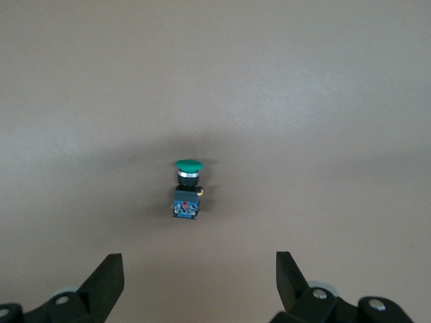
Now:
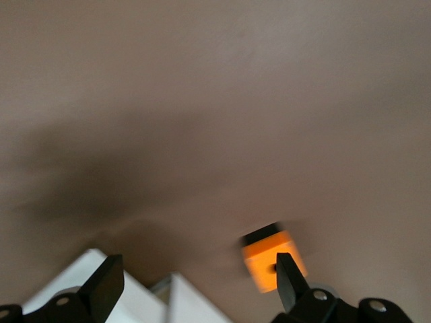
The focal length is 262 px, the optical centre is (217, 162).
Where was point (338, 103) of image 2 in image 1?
[271, 230]
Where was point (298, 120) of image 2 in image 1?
[227, 240]
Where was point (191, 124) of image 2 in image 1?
[116, 225]
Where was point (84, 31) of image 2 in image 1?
[28, 127]
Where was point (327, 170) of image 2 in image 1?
[256, 296]
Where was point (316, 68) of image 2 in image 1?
[248, 192]
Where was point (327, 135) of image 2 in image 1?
[257, 260]
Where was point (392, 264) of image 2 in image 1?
out of view
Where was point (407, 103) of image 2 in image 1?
[348, 241]
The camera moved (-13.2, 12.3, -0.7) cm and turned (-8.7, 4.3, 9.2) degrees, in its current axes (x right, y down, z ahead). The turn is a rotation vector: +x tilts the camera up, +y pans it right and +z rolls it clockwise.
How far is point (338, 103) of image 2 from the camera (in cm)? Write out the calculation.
In image 1: (271, 230)
Lens distortion: small
Without the rotation = (271, 230) rotated by (8.7, -4.3, -9.2) degrees = (256, 181)
Parallax in x = 256 - 338 = -82 px
Pixels from centre = 256 - 217 = 39 px
Depth = (focal length · move right - pixels from centre · move ahead) / parallax = (262 · (-13.2) - 39 · (-0.7)) / (-82) = (-3458.4 - (-27.3)) / (-82) = -3431.1 / (-82) = 41.8 cm
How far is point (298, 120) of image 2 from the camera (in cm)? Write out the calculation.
In image 1: (227, 240)
Lens distortion: small
Without the rotation = (227, 240) rotated by (8.7, -4.3, -9.2) degrees = (216, 197)
Parallax in x = 216 - 298 = -82 px
Pixels from centre = 216 - 217 = -1 px
Depth = (focal length · move right - pixels from centre · move ahead) / parallax = (262 · (-13.2) - (-1) · (-0.7)) / (-82) = (-3458.4 - 0.7) / (-82) = -3459.1 / (-82) = 42.2 cm
